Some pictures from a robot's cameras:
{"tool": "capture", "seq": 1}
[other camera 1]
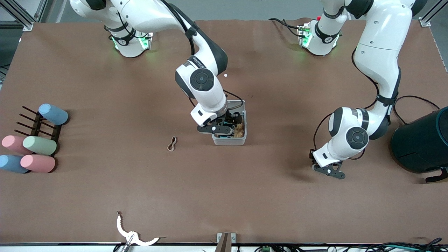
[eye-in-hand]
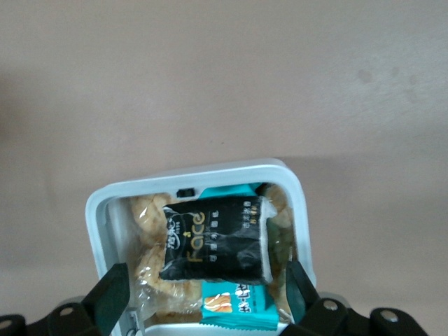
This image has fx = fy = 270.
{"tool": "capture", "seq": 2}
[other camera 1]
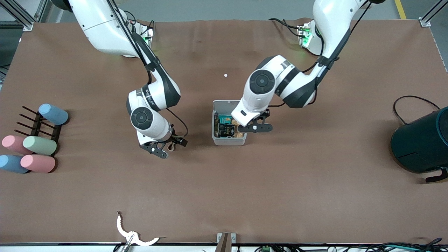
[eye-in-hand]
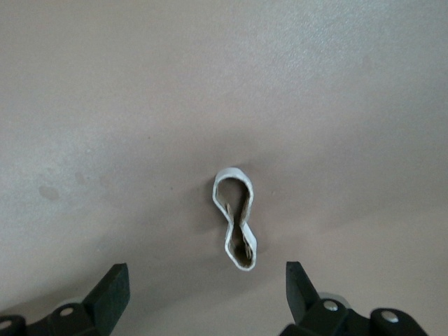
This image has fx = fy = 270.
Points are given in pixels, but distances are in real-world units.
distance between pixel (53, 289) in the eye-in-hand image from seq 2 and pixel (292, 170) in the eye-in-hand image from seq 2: 21 centimetres
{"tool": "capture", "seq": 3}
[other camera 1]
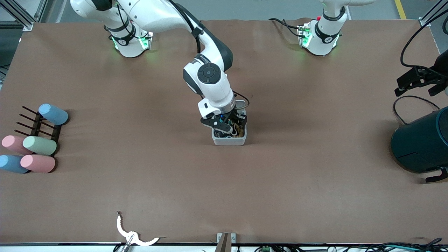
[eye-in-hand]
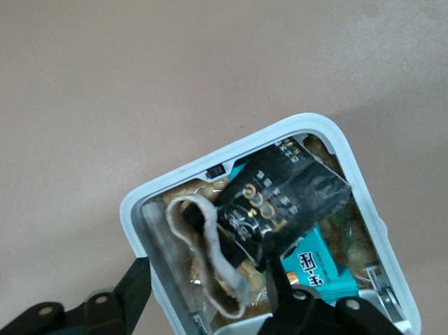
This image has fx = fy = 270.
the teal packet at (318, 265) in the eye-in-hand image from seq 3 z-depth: 16 centimetres
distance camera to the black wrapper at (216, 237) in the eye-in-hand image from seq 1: 17 centimetres
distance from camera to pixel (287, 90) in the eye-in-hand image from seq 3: 26 centimetres
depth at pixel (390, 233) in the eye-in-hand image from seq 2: 20 centimetres
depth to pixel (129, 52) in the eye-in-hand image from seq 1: 29 centimetres
